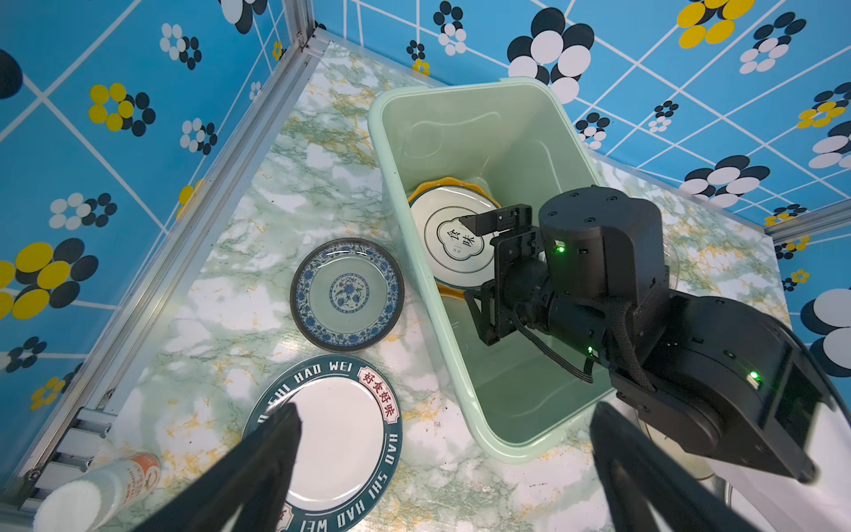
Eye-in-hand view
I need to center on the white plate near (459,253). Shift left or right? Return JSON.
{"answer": "right"}
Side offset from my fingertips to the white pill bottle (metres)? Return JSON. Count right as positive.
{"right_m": -0.289}
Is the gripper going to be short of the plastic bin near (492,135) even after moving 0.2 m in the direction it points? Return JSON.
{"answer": true}
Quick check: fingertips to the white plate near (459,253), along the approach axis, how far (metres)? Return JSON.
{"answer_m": 0.367}
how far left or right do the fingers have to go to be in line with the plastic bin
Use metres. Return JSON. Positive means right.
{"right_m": 0.080}
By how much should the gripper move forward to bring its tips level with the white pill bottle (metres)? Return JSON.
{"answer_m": 0.068}
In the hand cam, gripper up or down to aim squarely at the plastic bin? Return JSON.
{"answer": "up"}
